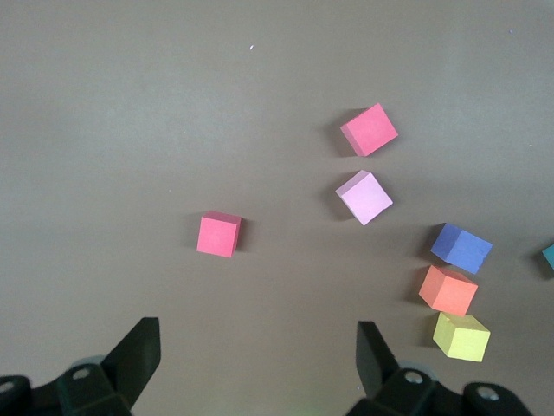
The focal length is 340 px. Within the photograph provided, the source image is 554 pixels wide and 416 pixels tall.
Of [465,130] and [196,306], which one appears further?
[196,306]

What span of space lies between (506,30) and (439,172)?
9.76 inches

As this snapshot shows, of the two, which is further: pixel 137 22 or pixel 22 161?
pixel 22 161

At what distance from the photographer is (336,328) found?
64.5cm

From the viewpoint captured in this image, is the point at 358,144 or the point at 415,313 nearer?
the point at 358,144

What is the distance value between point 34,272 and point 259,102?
1.750ft

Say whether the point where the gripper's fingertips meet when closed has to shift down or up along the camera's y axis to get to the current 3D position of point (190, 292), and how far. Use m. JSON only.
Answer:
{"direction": "down", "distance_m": 0.091}

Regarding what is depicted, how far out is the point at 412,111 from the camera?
570 millimetres

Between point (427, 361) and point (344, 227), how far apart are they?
32.2cm

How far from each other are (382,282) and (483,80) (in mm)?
391

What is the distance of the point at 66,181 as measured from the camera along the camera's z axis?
1.977 feet

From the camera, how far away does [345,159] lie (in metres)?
0.587

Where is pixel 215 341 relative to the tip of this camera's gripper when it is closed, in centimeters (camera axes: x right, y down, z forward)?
(-11.6, 19.1, 49.1)

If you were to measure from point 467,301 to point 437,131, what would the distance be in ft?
0.968

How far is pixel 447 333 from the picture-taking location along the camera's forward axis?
1.965 ft

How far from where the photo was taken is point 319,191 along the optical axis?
0.598 metres

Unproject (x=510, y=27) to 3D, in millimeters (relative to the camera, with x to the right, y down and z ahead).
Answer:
(376, -300, 543)

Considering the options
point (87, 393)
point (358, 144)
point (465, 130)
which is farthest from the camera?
point (465, 130)

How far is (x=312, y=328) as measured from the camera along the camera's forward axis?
2.121 ft

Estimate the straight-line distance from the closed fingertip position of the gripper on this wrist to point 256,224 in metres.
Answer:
0.450

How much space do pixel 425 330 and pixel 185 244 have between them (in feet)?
1.594

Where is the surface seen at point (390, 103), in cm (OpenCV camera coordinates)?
(18.9, -18.4, 56.9)

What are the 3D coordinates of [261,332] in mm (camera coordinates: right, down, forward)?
(-35, 234, 650)

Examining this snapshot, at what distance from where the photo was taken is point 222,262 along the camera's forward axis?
0.626 m

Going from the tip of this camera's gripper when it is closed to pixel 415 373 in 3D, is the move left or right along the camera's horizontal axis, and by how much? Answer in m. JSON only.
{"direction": "right", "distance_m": 0.053}

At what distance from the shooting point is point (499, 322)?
0.637 meters

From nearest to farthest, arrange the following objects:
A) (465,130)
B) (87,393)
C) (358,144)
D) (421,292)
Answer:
(87,393), (358,144), (465,130), (421,292)
